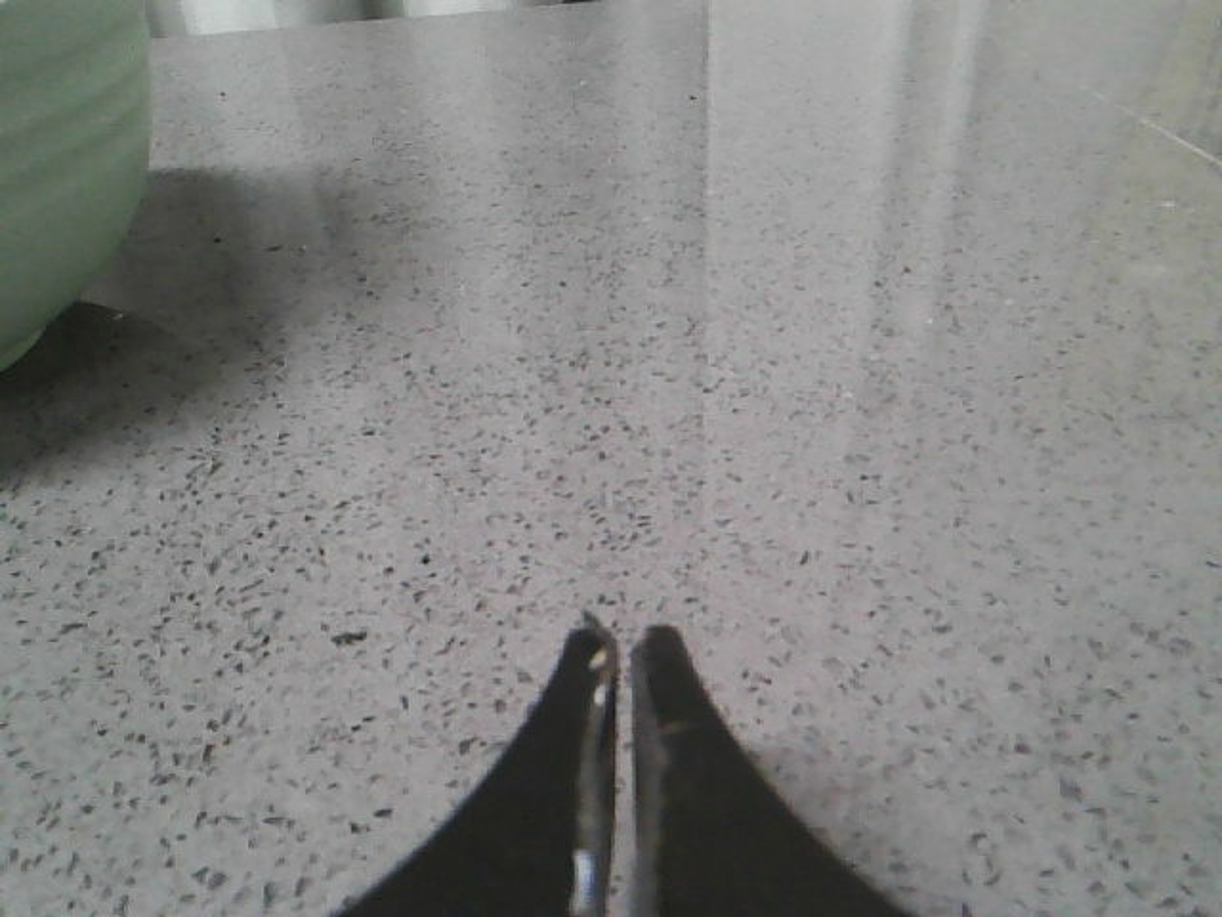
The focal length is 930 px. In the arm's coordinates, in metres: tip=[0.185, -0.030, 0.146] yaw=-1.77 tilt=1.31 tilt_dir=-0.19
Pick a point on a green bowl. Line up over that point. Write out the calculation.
Green bowl: pixel (73, 58)
Where the gripper would land: (645, 863)
Error right in the image ≈ -0.111 m
Error up in the image ≈ 0.141 m
Image right, in the arm's axes = (cos(yaw), sin(yaw)) = (cos(-1.77), sin(-1.77)) = (-0.198, -0.980)
Image up, in the arm's axes = (-sin(yaw), cos(yaw)) = (0.980, -0.198)
Move = error right * image right + error up * image up = -0.111 * (-0.198, -0.980) + 0.141 * (0.980, -0.198) = (0.160, 0.081) m
Goal = tip + move = (0.185, -0.030) + (0.160, 0.081) = (0.345, 0.051) m
Distance to move = sqrt(0.160^2 + 0.081^2) = 0.179 m
Lined up before moving (within 0.02 m)? 0.179 >= 0.02, so no
